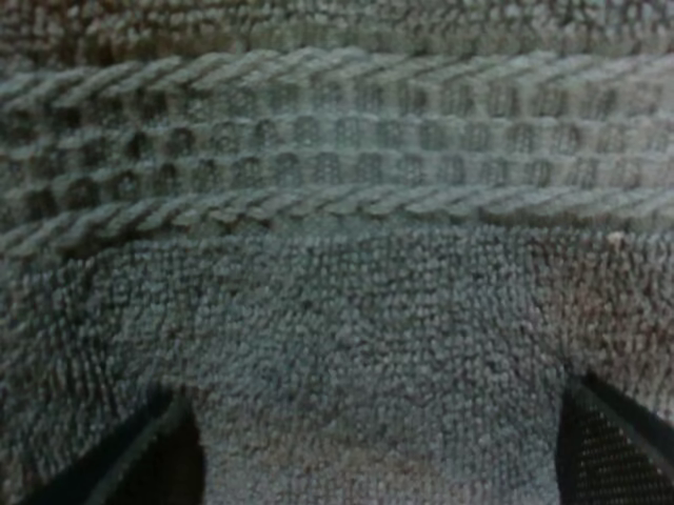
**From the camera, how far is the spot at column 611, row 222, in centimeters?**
approx. 9.8 cm

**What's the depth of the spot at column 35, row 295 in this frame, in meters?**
approx. 0.088 m

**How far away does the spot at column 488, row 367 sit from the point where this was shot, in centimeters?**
approx. 9.9 cm

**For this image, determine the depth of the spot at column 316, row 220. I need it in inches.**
approx. 3.8 in

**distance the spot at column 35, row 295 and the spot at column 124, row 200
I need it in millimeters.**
approx. 18 mm

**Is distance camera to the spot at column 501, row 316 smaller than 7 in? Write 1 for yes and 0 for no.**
1

